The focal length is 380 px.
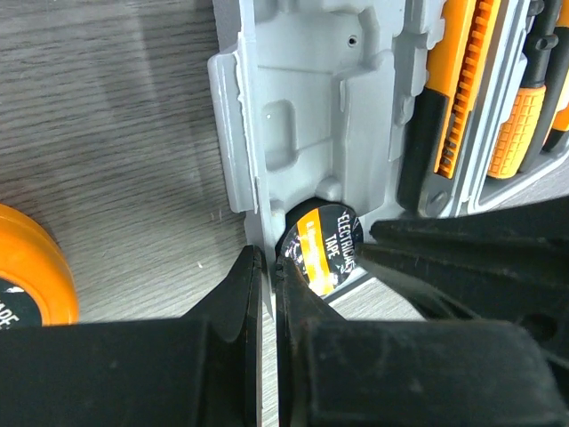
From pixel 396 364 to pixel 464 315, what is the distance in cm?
10.5

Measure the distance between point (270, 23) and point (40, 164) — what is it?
7.7 cm

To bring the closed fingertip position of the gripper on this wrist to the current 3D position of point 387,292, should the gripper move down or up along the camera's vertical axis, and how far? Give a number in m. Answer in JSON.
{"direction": "down", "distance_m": 0.033}

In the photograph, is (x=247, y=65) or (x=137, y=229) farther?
(x=137, y=229)

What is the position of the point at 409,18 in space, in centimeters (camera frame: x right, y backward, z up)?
(4.4, -13.4, 6.8)

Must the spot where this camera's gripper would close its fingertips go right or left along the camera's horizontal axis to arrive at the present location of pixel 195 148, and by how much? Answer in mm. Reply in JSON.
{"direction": "left", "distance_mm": 24}

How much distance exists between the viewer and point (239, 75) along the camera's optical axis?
0.349 ft

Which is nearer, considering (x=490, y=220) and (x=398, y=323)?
(x=398, y=323)

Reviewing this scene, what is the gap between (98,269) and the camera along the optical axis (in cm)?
12.8

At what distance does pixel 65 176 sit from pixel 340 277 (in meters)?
0.11

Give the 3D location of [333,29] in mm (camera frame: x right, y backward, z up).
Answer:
(16, -122, 59)

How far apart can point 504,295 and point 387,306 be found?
0.519ft

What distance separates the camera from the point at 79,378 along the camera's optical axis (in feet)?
0.10

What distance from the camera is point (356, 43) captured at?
0.423ft

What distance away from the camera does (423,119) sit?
0.17 metres

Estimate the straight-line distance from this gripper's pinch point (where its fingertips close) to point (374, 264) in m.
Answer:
0.04

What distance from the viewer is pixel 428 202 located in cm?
19.5

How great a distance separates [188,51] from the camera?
0.371 ft

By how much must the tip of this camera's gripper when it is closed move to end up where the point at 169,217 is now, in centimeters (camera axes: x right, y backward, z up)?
(-3.5, 1.4, 1.7)

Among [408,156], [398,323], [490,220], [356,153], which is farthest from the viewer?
[408,156]

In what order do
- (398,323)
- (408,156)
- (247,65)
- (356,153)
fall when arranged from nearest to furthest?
(398,323), (247,65), (356,153), (408,156)

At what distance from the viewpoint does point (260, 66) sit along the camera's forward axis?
0.382 ft

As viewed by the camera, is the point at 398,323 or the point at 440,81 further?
the point at 440,81

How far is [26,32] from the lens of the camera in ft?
0.29

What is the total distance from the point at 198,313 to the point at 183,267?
0.07m

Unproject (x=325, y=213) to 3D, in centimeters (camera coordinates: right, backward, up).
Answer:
(1.6, -15.1, 0.0)

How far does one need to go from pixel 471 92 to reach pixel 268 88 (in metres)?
0.10
